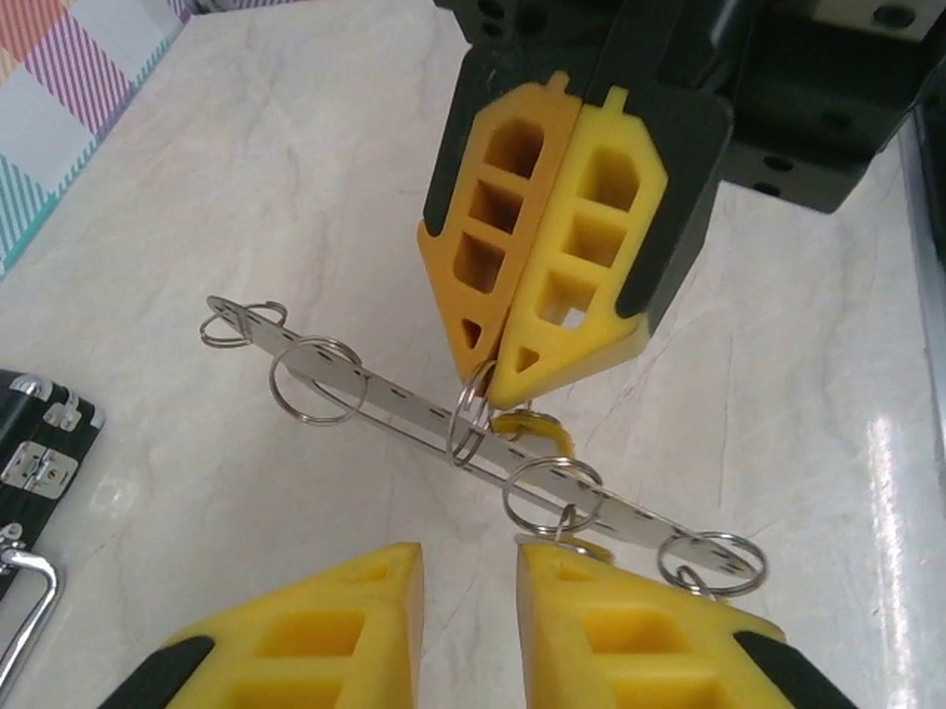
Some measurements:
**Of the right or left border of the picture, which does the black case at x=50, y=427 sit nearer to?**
Left

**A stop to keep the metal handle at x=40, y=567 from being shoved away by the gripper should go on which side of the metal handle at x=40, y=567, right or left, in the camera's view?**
Left

